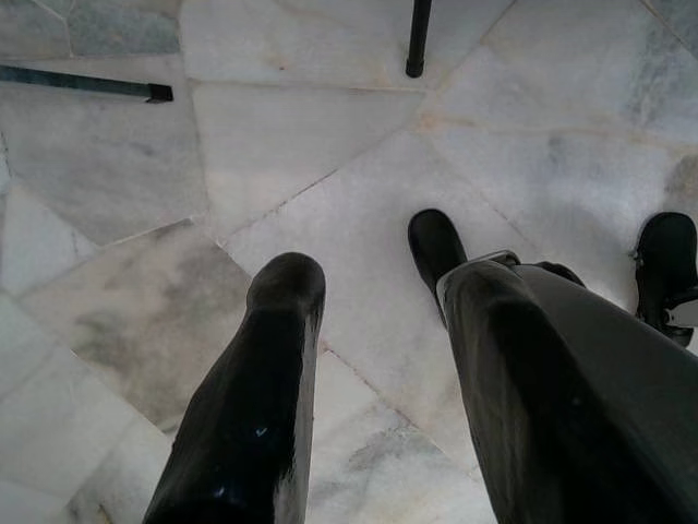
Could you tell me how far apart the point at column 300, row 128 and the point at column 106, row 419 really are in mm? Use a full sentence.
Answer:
The point at column 300, row 128 and the point at column 106, row 419 sit about 576 millimeters from each other.
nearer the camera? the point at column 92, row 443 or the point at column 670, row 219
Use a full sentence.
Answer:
The nearer to the camera, of the point at column 92, row 443 and the point at column 670, row 219, is the point at column 670, row 219.
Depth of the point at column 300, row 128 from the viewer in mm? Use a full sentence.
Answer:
The point at column 300, row 128 appears at a camera distance of 633 millimeters.
